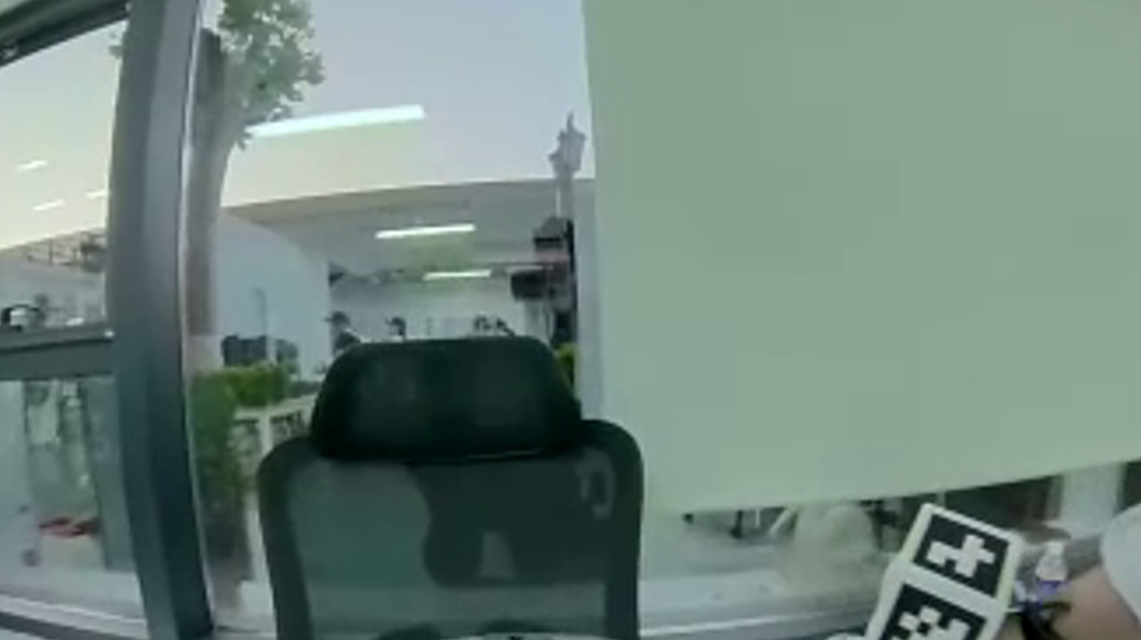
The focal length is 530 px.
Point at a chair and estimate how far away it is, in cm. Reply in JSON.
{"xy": [446, 505], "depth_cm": 68.5}
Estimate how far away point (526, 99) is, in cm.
88.4
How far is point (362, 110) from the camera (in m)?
0.92
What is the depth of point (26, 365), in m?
0.94
